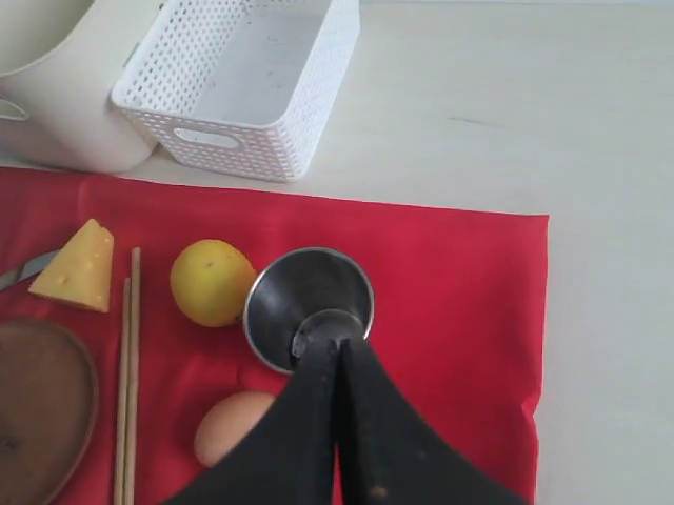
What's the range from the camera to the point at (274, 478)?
6.6 cm.

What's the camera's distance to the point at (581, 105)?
42.5 cm.

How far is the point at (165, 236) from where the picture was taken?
42.4 cm.

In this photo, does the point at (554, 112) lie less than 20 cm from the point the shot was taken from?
No.

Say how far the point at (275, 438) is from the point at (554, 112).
41.7 cm.

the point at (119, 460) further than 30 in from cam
No.

